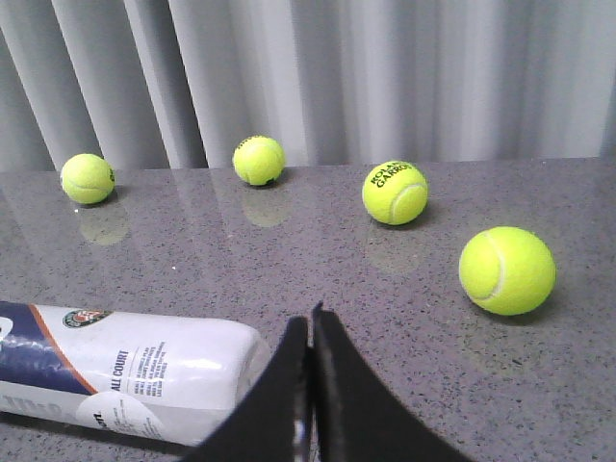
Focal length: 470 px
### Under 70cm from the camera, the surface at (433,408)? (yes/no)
yes

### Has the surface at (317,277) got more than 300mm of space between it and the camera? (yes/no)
yes

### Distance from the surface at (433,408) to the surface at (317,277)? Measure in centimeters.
The distance is about 17.0cm.

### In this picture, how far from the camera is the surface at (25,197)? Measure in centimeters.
Depth: 70.7cm.

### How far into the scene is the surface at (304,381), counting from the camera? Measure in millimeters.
Estimated at 87mm.

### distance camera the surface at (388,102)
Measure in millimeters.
I'd say 643mm.

